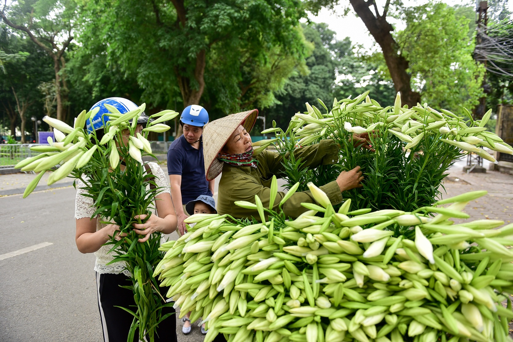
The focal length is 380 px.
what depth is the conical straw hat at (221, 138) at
approx. 6.0 feet

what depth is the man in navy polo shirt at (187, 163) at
approx. 10.3 feet

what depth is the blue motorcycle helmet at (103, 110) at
approx. 5.7 feet

